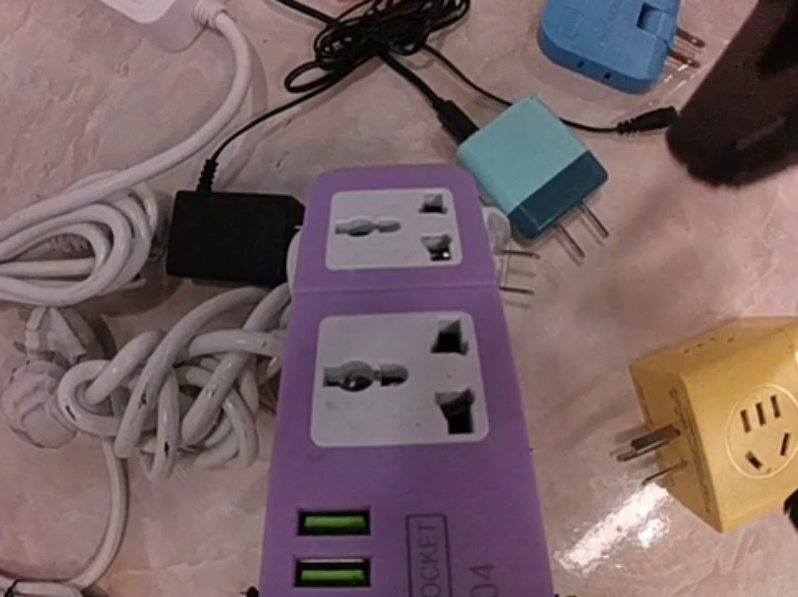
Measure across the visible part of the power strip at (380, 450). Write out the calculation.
Physical size: about 4.6 cm
Edges: (275, 450), (528, 450)
Size in pixels = 528 - 275 = 253 px
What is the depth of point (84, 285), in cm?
19.7
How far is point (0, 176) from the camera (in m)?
0.247
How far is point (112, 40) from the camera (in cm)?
24.0
